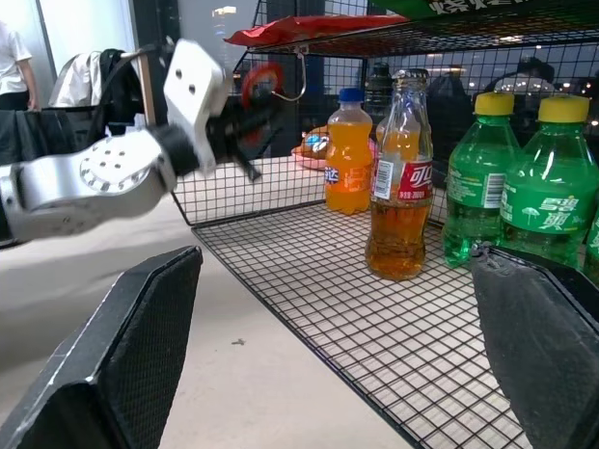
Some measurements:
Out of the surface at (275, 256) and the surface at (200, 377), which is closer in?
The surface at (200, 377)
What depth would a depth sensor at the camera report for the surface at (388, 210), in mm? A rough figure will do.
327 millimetres
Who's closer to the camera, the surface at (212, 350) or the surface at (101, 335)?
The surface at (101, 335)
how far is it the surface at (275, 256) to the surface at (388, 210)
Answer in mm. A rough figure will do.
127 millimetres
